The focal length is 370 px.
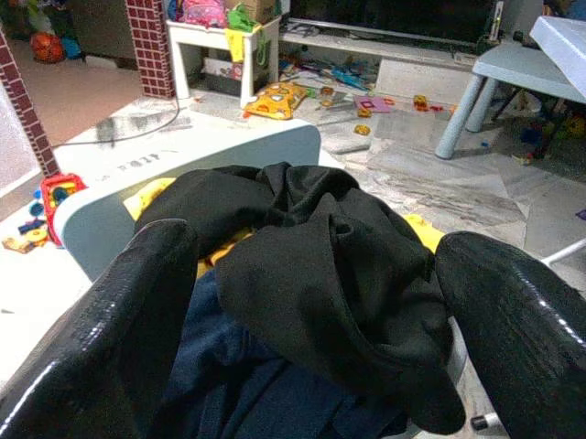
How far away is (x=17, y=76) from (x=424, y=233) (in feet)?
4.283

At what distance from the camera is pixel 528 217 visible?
1402 millimetres

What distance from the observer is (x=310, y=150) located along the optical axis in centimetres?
55.7

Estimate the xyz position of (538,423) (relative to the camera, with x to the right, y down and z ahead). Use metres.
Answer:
(0.043, 0.036, 0.066)

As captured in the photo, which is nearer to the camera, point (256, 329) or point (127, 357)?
point (127, 357)

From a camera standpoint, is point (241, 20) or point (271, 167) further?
point (241, 20)

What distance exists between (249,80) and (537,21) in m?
1.218

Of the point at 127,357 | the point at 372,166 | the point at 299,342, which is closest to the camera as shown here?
the point at 127,357

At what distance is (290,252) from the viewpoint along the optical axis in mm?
199

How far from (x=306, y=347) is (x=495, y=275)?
135 millimetres

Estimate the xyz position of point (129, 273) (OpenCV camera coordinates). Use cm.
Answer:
(-3.1, 1.0, 6.9)

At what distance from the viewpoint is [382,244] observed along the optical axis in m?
0.224

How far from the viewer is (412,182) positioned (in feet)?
4.921

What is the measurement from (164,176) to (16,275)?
35.77 inches

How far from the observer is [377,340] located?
218mm

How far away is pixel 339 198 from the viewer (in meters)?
0.300

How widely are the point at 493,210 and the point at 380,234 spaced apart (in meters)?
1.375

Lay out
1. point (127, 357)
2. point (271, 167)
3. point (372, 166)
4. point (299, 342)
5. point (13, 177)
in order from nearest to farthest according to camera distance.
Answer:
point (127, 357), point (299, 342), point (271, 167), point (13, 177), point (372, 166)

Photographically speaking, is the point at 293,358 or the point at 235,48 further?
the point at 235,48

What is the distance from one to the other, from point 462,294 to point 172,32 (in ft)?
6.522

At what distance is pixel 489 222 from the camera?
135.4cm

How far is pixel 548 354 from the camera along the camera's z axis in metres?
0.061

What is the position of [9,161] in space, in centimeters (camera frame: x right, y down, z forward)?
(-90.7, -18.4, 117.3)
